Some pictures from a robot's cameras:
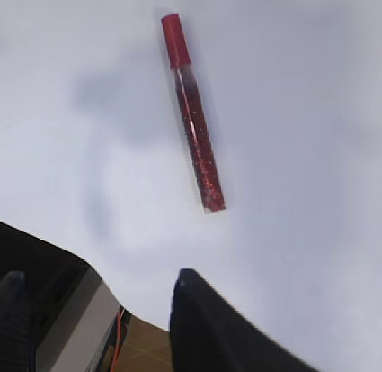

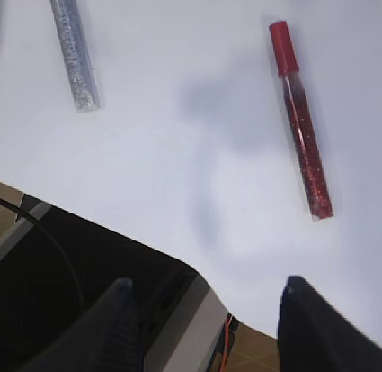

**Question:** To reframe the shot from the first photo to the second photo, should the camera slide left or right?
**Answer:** left

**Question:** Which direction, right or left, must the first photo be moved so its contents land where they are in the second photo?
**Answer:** right

